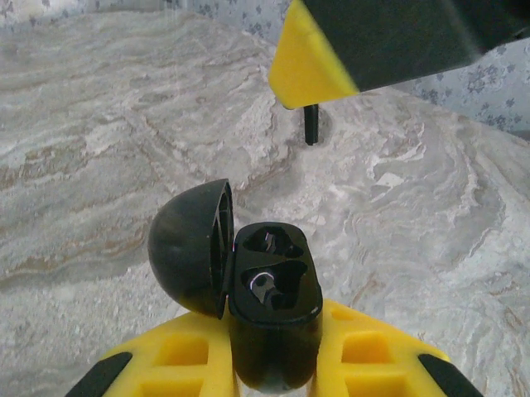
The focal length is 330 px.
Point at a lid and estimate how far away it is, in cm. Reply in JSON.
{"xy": [192, 229], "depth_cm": 6.8}
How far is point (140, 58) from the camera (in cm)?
42.4
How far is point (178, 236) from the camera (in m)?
0.068
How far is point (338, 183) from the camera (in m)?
0.330
